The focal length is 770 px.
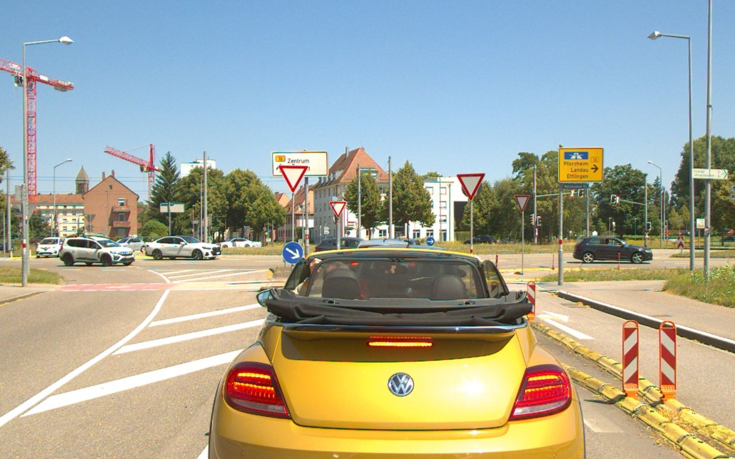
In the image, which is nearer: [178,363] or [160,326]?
[178,363]

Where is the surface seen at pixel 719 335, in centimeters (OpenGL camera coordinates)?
(540, -155, -1161)

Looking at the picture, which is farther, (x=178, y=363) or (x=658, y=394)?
(x=178, y=363)

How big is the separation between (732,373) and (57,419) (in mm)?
7291

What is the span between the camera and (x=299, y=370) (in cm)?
342

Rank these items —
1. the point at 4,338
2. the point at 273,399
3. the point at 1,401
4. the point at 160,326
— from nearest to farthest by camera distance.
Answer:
the point at 273,399 → the point at 1,401 → the point at 4,338 → the point at 160,326

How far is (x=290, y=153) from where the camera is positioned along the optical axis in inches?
1005

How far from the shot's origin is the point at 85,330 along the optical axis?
13924 mm

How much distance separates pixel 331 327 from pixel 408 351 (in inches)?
14.2

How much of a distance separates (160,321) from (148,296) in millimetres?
7280

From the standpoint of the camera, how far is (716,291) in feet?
55.6

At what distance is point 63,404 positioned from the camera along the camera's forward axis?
7.45 m

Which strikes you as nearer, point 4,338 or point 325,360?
point 325,360

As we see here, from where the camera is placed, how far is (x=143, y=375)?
29.3 ft

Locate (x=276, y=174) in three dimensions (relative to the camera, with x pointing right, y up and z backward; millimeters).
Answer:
(-2965, 1707, -25455)

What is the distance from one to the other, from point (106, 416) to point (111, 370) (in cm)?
284

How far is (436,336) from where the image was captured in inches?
133

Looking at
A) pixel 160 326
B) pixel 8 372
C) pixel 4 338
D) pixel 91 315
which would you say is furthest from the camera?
pixel 91 315

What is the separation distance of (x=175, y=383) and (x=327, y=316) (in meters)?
5.19

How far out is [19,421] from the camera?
6867mm

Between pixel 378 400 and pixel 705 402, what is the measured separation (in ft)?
16.9

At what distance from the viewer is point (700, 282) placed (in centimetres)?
1903

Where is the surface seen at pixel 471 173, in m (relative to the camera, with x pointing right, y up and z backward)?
(2.91, 1.50, -21.56)
